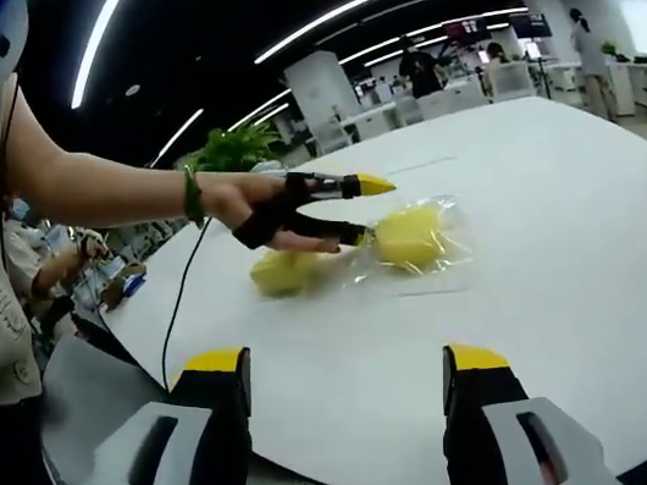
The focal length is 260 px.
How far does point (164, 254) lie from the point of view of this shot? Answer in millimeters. 1295 millimeters
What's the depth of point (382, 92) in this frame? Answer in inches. 188.6 inches
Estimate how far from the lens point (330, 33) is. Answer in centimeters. 398.1 centimeters
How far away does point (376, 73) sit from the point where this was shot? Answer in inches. 186.4 inches
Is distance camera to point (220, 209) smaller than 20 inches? yes
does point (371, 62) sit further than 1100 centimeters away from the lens no
